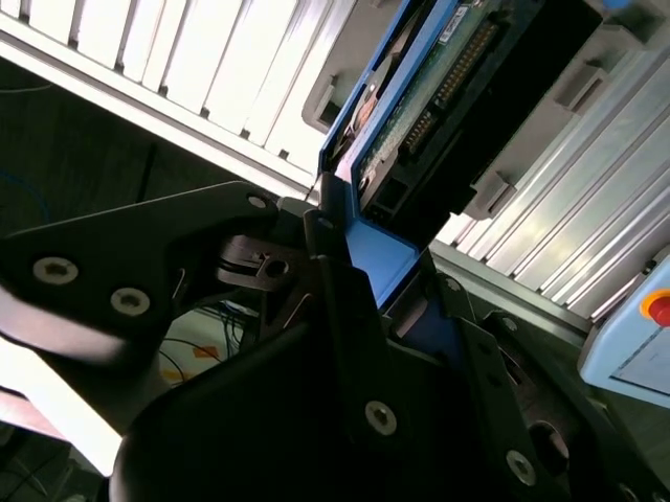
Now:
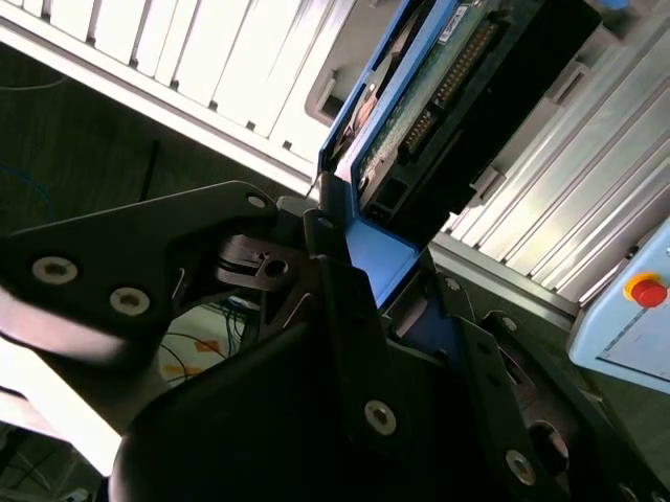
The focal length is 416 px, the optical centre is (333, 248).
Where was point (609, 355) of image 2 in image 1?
[623, 373]
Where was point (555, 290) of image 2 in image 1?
[566, 305]
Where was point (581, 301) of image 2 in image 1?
[593, 317]
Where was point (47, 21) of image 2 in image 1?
[26, 23]
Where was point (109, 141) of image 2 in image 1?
[105, 144]
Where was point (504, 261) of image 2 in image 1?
[512, 276]
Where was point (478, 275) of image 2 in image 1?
[485, 289]
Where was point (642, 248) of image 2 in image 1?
[660, 263]
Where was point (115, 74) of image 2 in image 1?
[100, 79]
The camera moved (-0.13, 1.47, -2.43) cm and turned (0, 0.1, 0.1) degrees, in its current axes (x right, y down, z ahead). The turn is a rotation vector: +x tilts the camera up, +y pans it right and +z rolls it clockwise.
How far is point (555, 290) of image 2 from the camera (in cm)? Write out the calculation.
In image 1: (566, 305)
Lens distortion: small
Corrected for the turn = (566, 305) rotated by (0, -0.1, -0.1) degrees = (565, 305)
Disparity in y = 305 - 290 = 15 px
Pixels from centre = 305 - 248 = 57 px
Depth = (focal length × move down - pixels from centre × move ahead) / disparity = (416 × 1.47 - 57 × (-2.43)) / 15 = (611.52 - (-138.51)) / 15 = 750.03 / 15 = 50.0 cm
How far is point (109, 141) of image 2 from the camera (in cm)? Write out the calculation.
In image 1: (105, 144)
Lens distortion: small
Corrected for the turn = (105, 144) rotated by (0, -0.1, -0.1) degrees = (104, 144)
Disparity in x = 104 - 109 = -5 px, too small to triangulate
Depth ≈ 125.2 cm
